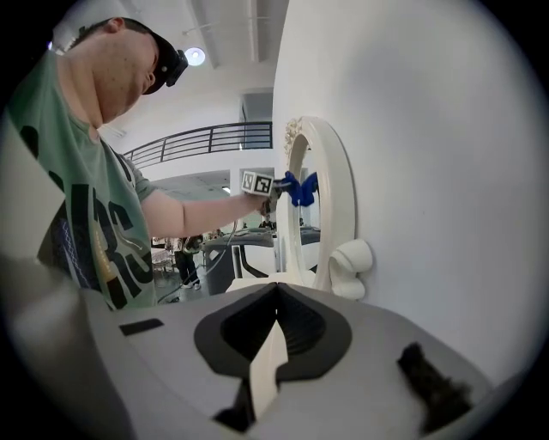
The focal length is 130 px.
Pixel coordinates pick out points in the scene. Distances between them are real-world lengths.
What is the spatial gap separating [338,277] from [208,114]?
14.310 feet

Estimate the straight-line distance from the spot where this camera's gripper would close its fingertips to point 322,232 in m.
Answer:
0.15

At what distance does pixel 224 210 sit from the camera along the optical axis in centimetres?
43.1

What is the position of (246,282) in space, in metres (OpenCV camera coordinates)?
(-0.218, 0.464, 0.886)

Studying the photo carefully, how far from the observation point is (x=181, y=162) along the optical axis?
2642 mm

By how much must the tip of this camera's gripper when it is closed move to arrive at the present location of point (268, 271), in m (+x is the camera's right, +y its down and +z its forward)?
(-0.064, 0.444, 1.081)

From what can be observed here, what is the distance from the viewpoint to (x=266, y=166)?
8.993ft

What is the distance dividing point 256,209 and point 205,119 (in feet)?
13.00

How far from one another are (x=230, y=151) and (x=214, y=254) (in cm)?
251.3

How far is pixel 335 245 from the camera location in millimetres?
198

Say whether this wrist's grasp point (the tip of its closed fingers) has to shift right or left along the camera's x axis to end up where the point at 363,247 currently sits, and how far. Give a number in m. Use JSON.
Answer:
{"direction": "right", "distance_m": 0.130}

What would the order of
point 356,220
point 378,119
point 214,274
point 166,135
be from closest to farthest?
point 378,119 < point 356,220 < point 214,274 < point 166,135

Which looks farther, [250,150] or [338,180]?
[250,150]

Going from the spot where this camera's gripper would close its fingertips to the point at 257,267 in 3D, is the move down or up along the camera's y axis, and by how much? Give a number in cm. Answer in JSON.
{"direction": "down", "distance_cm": 39.5}

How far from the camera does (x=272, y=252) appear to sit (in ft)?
4.03

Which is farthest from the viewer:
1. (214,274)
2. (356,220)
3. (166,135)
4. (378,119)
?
(166,135)

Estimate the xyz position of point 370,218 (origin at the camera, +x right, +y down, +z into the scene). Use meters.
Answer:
(0.136, 0.000, 0.165)

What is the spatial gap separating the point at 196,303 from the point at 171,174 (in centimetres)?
381.3

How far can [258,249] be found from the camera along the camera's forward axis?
1164mm

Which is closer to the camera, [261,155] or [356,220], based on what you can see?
[356,220]

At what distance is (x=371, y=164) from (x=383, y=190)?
1.72 inches

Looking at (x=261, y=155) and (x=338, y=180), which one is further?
(x=261, y=155)

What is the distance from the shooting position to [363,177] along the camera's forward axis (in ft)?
0.57

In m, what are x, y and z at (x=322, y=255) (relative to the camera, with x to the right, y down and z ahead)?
(0.084, 0.066, 0.222)

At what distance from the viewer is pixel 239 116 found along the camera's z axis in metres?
2.87

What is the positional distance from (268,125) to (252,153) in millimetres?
967

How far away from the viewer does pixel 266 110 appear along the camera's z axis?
3200 millimetres
